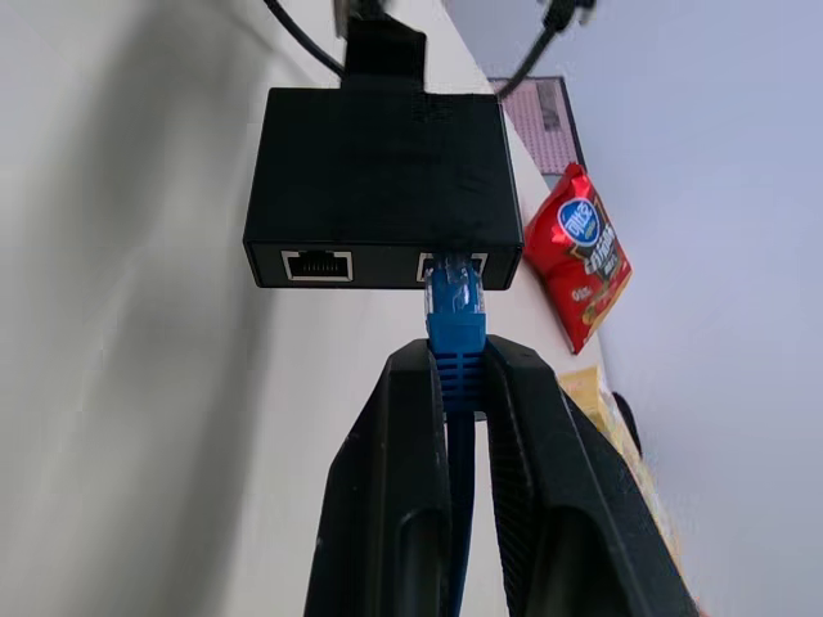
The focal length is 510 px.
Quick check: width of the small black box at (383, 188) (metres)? Best guess: 0.061 metres.
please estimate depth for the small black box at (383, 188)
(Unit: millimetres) 116 millimetres, roughly.
